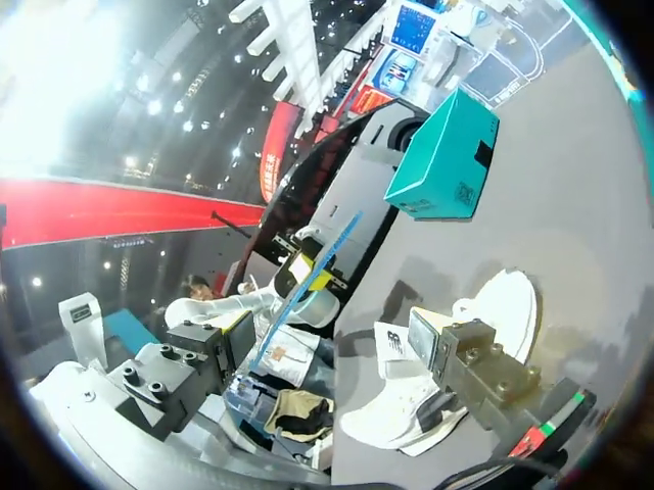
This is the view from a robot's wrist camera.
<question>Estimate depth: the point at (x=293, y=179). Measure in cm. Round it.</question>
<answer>271 cm</answer>
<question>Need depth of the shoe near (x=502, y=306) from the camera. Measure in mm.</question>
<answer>166 mm</answer>
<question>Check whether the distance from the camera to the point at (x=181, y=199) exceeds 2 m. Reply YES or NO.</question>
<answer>YES</answer>
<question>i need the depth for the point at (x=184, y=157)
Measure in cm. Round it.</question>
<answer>423 cm</answer>
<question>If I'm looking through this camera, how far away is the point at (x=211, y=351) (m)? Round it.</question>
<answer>0.06 m</answer>
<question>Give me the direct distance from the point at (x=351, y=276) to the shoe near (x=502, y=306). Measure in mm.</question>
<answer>2592 mm</answer>
